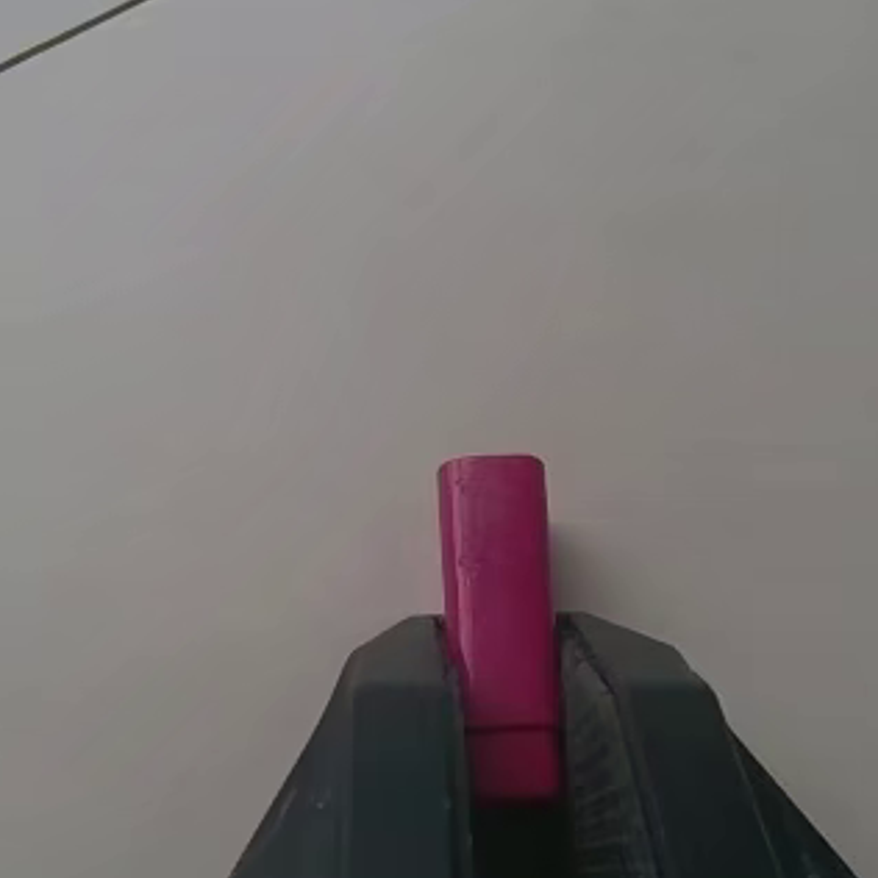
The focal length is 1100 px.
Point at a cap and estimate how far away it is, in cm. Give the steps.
Location: (501, 579)
Edge pixels: (489, 458), (512, 801)
Apparent size = sqrt((512 - 489)^2 + (801 - 458)^2) = 344 px
Real size: about 3.1 cm
Distance from the camera = focal length * real size / apparent size = 1100 * 3.1 / 344 = 9.9 cm
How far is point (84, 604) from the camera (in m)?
0.11
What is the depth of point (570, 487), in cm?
11.0
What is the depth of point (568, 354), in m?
0.12
